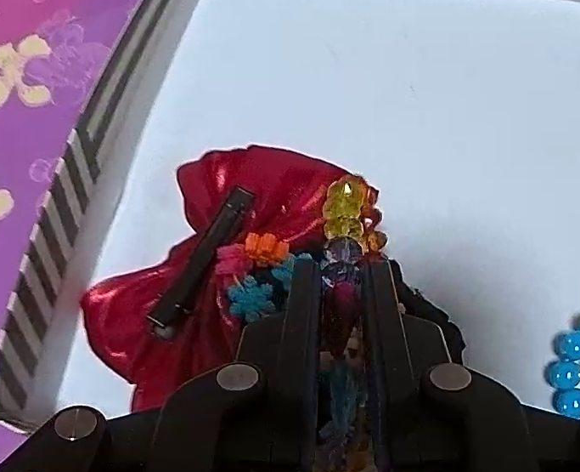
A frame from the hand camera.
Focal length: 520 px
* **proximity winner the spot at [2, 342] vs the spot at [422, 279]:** the spot at [2, 342]
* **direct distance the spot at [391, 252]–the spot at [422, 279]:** 0.5 in
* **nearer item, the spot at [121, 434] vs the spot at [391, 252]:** the spot at [121, 434]
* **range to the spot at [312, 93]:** 8.0 in
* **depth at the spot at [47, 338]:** 6.2 in
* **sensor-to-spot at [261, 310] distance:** 5.5 in
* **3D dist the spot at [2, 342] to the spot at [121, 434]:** 3.2 in
